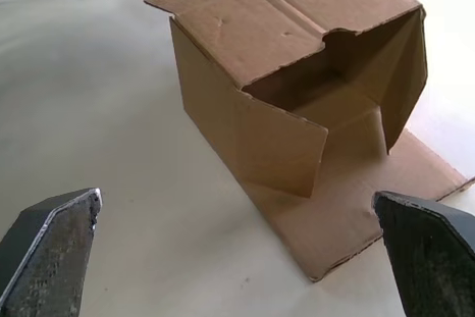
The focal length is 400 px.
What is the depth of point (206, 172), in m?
0.240
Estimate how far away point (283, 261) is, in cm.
19.9
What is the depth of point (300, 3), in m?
0.205
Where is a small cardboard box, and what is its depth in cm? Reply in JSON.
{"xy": [300, 52], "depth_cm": 18.2}
